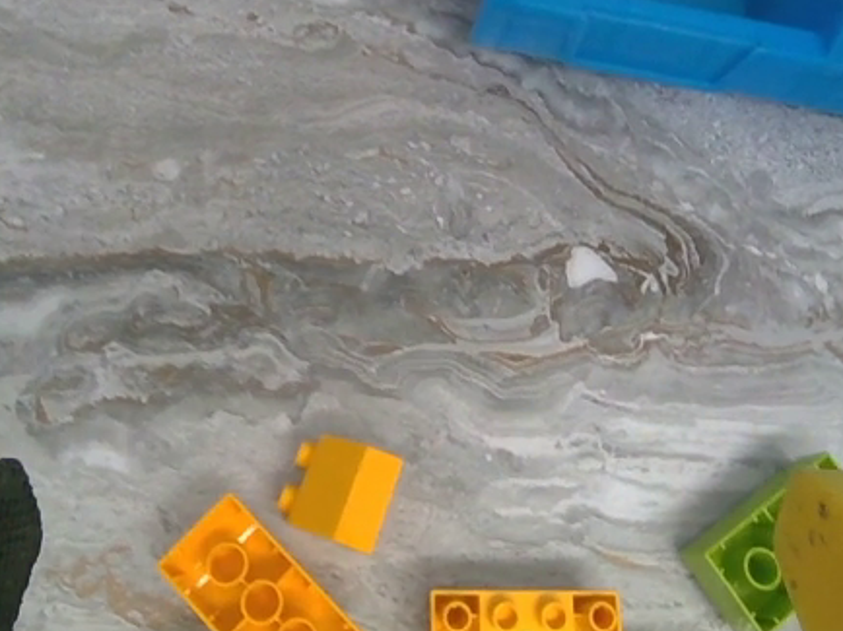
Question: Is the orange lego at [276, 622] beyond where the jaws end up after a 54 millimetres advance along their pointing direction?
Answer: yes

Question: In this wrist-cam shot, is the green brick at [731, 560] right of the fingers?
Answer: yes

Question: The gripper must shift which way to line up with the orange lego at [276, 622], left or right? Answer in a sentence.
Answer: To reach the orange lego at [276, 622], the hand has to go left.

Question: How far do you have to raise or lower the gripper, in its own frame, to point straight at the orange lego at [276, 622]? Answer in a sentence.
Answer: The TCP, moving up or down in the gripper's frame to center on the orange lego at [276, 622], needs to go 14.5 centimetres down.

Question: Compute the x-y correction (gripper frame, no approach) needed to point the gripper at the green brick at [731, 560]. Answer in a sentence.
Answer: The alignment correction needed for the green brick at [731, 560] in the tool frame is 11.6 centimetres right and 14.6 centimetres down.

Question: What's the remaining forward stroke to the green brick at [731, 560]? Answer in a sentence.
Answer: In the pointing direction, the distance still to close between the jaws and the green brick at [731, 560] is 11.9 centimetres.

